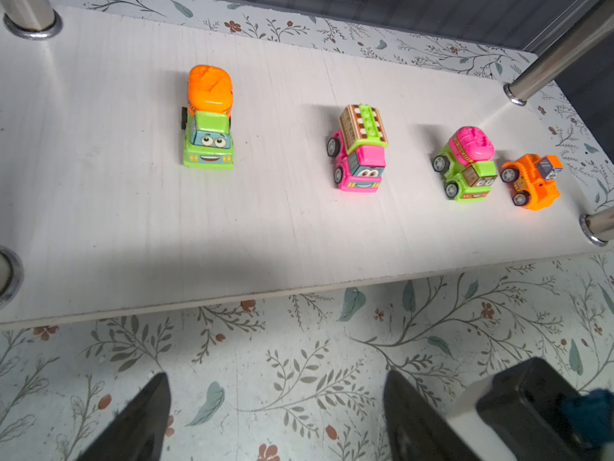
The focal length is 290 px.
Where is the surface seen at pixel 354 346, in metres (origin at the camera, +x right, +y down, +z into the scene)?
(0.036, 0.086, 0.242)

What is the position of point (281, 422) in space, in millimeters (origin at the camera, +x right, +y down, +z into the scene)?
(-18, 122, 201)

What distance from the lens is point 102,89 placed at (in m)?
0.168

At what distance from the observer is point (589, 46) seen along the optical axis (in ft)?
0.996

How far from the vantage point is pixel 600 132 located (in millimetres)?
581

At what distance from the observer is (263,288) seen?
0.536ft

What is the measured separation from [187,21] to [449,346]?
407 millimetres

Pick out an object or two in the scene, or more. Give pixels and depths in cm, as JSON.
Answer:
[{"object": "orange drum", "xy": [210, 89], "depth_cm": 15.5}, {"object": "pink drum", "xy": [474, 143], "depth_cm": 23.2}]

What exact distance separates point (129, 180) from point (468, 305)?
0.310 metres

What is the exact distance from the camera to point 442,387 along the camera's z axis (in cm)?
25.9

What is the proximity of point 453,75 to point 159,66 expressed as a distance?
11.70 inches

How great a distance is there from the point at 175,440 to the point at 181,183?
14.6 centimetres

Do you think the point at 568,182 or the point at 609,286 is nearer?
the point at 568,182

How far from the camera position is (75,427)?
15.7 cm

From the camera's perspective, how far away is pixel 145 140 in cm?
16.7

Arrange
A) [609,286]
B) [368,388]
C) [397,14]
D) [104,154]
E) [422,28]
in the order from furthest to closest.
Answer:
1. [422,28]
2. [397,14]
3. [609,286]
4. [368,388]
5. [104,154]

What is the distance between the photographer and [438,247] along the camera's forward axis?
22.5 cm

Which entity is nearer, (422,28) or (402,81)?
(402,81)
